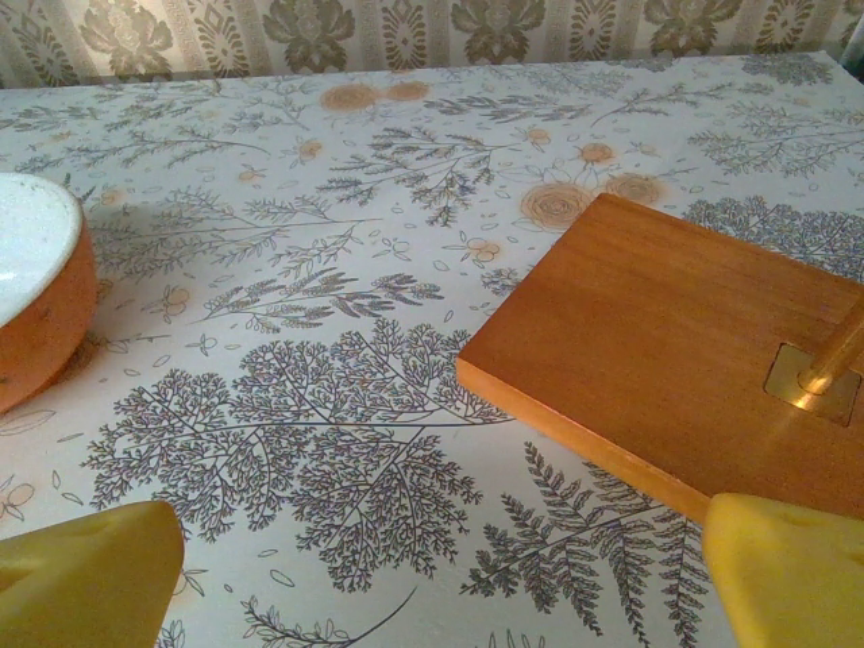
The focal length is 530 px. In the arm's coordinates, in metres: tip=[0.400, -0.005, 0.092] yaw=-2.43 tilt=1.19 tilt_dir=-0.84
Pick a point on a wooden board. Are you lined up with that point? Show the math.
Wooden board: pixel (675, 351)
Spot straight below the gripper: (455, 632)
Offset right in the picture: about 0.083 m
Offset up in the picture: about 0.084 m
Picture right, in the arm's axes = (cos(yaw), sin(yaw)) = (cos(-2.43), sin(-2.43)) = (-0.757, -0.653)
Picture up, in the arm's axes = (-sin(yaw), cos(yaw)) = (0.653, -0.757)
Move = offset right * picture right + offset up * picture up = 0.083 * (-0.757, -0.653) + 0.084 * (0.653, -0.757) = (-0.008, -0.118) m
Goal = tip + move = (0.400, -0.005) + (-0.008, -0.118) = (0.392, -0.123) m
Length of the move = sqrt((-0.008)^2 + (-0.118)^2) = 0.118 m
Lined up (within 0.02 m)? 0.118 >= 0.02, so no
